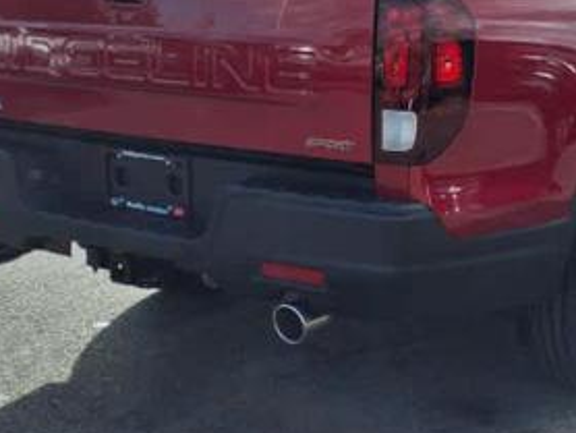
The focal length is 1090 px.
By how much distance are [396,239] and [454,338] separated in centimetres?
155

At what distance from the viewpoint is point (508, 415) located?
343 cm

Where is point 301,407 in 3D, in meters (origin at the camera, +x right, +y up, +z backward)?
(0.05, -0.60, -3.53)

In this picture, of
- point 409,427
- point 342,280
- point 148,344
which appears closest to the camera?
point 342,280

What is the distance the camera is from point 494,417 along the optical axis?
3421mm

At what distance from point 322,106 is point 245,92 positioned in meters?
0.26

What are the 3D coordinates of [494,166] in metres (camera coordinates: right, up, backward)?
(0.53, 0.13, -2.78)

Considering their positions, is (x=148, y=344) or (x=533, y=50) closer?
(x=533, y=50)

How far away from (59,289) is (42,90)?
1490 mm

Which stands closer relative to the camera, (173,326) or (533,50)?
(533,50)

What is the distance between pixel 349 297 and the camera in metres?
2.74

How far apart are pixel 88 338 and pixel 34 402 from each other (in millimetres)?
563

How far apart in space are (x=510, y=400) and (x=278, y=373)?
792mm

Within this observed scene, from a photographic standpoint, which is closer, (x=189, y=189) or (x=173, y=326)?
(x=189, y=189)

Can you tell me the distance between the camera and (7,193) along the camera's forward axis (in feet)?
11.2

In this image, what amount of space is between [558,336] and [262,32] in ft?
4.26

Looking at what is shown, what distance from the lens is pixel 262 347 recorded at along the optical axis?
4046 mm

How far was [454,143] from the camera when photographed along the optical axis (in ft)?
8.80

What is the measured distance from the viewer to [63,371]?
3.88 meters

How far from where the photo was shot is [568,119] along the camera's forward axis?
116 inches

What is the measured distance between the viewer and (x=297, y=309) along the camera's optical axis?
2.86 metres

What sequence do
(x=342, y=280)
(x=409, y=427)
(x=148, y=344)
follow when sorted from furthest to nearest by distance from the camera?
(x=148, y=344) > (x=409, y=427) > (x=342, y=280)

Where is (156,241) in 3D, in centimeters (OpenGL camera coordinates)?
(-36, -7, -308)
